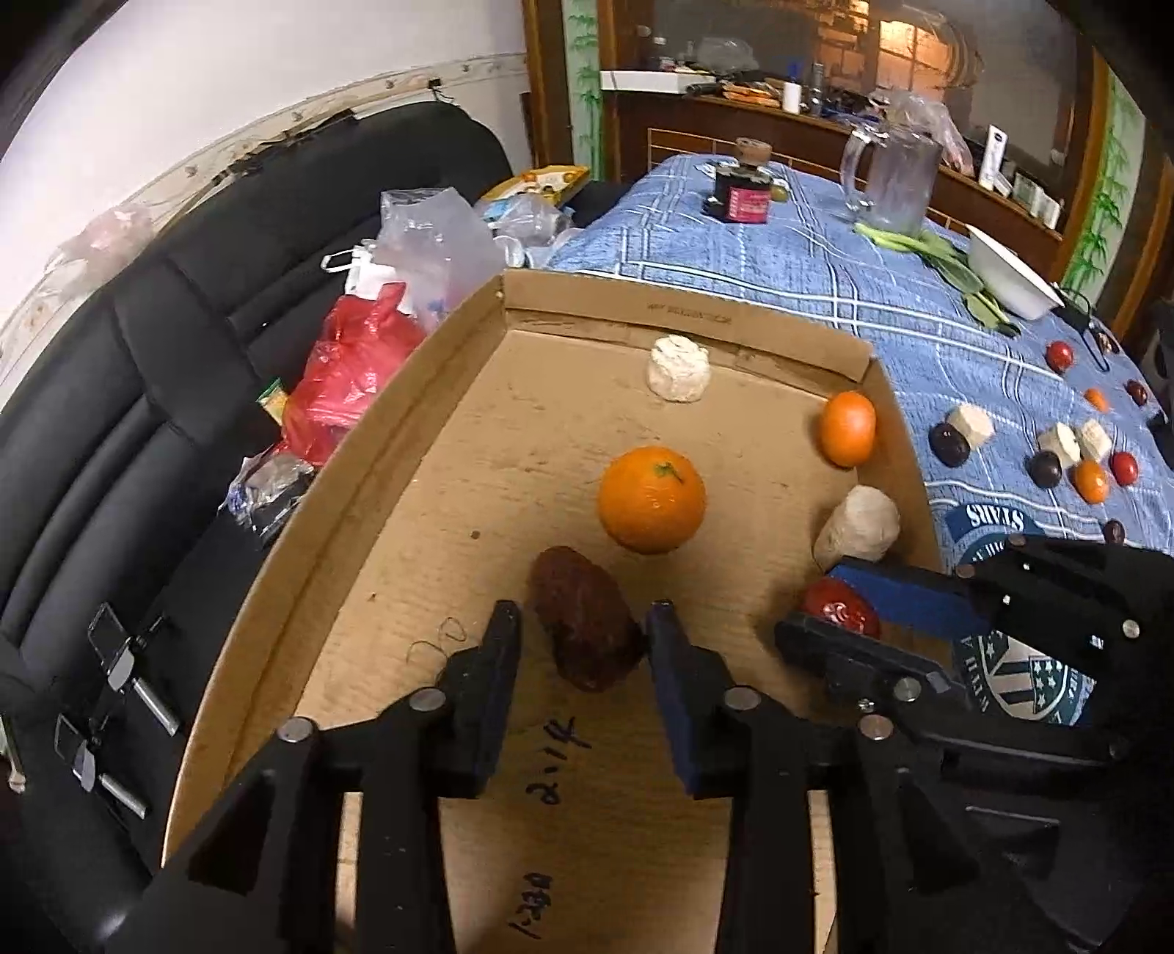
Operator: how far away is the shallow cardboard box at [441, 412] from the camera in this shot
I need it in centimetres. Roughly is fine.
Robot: 19 cm
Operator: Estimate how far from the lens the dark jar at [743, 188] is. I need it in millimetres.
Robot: 332 mm
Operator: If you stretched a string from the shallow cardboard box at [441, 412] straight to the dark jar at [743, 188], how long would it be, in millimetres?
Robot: 356 mm
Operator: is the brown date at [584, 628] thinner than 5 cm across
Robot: yes
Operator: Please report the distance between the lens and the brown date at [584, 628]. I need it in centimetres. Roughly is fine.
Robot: 11 cm
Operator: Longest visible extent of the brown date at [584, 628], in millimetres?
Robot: 44 mm
